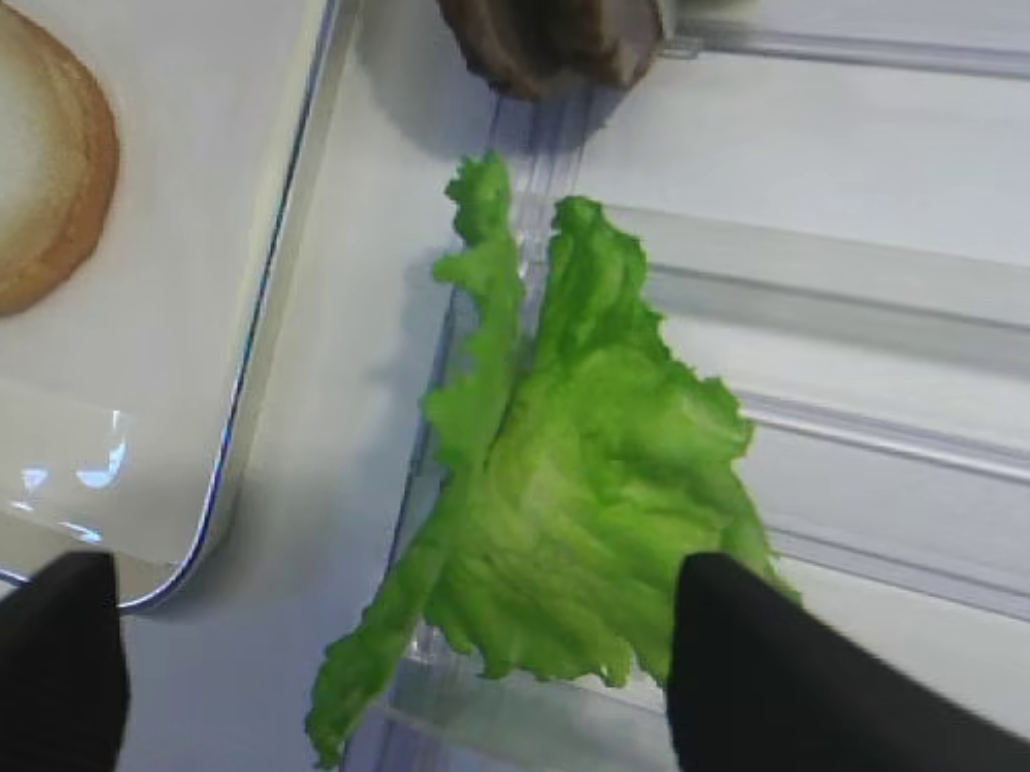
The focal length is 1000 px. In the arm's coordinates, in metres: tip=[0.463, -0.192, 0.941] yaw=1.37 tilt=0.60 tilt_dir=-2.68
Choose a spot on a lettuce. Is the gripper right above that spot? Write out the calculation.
Lettuce: at (591, 457)
Going straight down, the gripper lands at: (552, 561)
Error right in the image: about 0.012 m
Error up in the image: about 0.019 m
Image right, in the arm's axes = (cos(yaw), sin(yaw)) = (cos(1.37), sin(1.37)) = (0.199, 0.980)
Image up, in the arm's axes = (-sin(yaw), cos(yaw)) = (-0.980, 0.199)
Move = error right * image right + error up * image up = 0.012 * (0.199, 0.980) + 0.019 * (-0.980, 0.199) = (-0.016, 0.016) m
Target = tip + move = (0.463, -0.192) + (-0.016, 0.016) = (0.447, -0.176) m
Length of the move = sqrt((-0.016)^2 + 0.016^2) = 0.023 m
Lined up (within 0.02 m)? 0.023 >= 0.02, so no
